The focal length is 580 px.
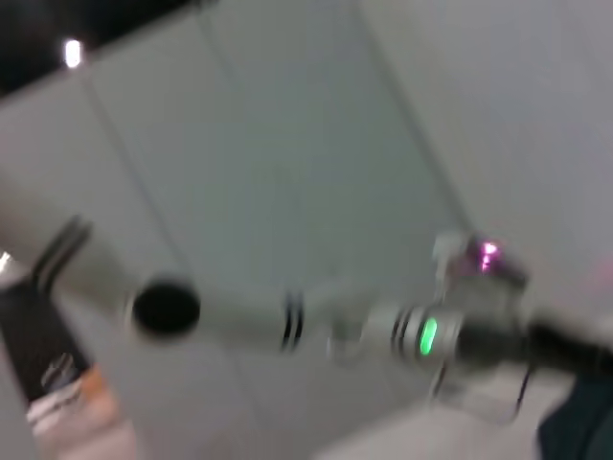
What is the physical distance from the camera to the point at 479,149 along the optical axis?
1.32m

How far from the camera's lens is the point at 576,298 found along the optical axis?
1.11 m

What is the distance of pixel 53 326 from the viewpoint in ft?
13.78

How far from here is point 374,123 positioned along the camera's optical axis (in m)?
1.62

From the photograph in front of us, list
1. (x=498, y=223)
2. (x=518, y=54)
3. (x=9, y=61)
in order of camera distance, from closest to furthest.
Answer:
(x=518, y=54) < (x=498, y=223) < (x=9, y=61)

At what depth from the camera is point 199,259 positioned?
1661 millimetres

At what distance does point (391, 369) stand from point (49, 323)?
10.884 feet

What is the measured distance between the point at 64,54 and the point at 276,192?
3.95m

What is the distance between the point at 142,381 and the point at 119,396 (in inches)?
3.08

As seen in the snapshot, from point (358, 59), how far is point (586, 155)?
2.935 feet

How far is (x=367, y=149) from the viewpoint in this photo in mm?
1622

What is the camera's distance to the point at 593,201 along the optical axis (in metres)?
0.89

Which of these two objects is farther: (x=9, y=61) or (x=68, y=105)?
(x=9, y=61)

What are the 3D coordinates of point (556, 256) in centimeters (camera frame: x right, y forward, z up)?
(45.8, 110.1, -4.5)

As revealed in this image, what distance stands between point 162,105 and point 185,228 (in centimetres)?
35.3

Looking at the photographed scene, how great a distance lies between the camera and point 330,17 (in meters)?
1.61

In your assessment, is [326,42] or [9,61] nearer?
[326,42]

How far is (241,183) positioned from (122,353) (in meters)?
0.60

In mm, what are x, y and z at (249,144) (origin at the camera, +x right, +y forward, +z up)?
(-179, 1642, 251)

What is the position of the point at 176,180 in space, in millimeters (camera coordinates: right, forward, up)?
(-388, 1655, 148)

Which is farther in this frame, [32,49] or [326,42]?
[32,49]

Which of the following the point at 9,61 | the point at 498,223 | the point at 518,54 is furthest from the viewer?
the point at 9,61

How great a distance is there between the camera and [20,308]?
4190 millimetres
